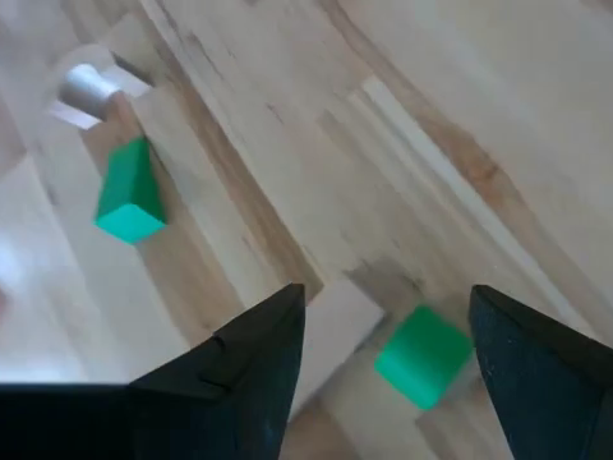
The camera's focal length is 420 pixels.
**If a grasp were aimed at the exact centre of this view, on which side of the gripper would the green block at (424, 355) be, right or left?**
right

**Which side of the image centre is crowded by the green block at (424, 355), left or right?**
right

